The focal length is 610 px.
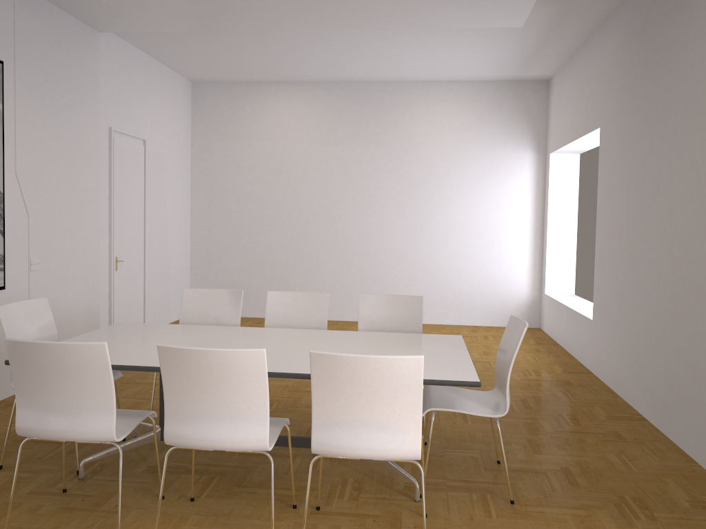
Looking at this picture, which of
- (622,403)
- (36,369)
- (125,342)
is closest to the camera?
(36,369)

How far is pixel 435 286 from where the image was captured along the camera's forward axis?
8.87 metres

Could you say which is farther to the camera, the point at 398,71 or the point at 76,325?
the point at 398,71

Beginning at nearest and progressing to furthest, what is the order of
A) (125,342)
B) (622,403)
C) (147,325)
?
(125,342), (147,325), (622,403)

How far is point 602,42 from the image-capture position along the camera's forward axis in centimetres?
606

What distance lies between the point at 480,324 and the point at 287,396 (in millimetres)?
4420

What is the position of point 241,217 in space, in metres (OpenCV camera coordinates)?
(-1.66, -0.51, 9.12)

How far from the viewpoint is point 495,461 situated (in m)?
3.78

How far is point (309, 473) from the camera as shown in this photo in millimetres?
2679

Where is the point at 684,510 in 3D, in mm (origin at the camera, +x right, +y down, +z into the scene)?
(1728, 1346, 3182)

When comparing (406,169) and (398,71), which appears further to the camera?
(406,169)

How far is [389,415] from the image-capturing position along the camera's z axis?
2.57 meters

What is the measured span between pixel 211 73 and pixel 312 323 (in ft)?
17.3

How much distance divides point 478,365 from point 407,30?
11.8ft

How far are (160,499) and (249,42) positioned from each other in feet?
18.2

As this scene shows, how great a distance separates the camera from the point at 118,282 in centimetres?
697

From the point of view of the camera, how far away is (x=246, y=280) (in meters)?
9.16

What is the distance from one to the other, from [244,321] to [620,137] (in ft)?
18.3

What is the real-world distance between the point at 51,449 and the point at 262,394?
6.64ft

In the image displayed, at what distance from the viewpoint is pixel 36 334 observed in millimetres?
3813

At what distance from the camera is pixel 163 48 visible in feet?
24.1

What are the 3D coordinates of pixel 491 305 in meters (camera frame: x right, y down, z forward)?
(2.00, 0.77, 8.79)

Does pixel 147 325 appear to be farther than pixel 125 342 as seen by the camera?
Yes
